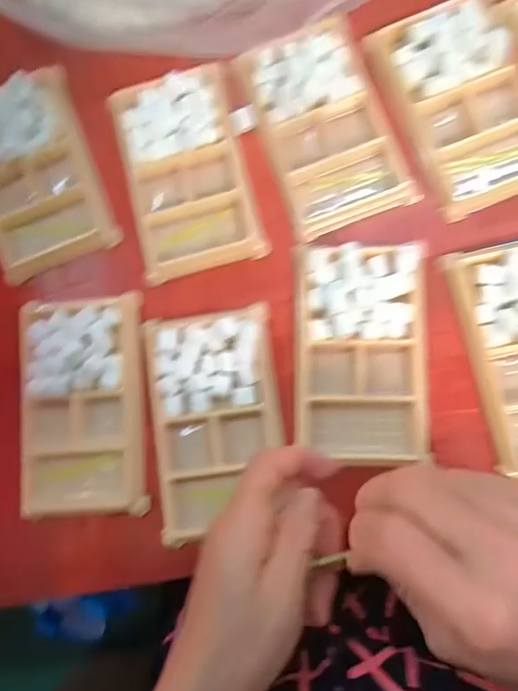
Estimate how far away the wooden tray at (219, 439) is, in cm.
29.3
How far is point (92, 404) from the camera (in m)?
0.30
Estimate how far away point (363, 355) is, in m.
0.28
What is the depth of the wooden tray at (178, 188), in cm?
31.4
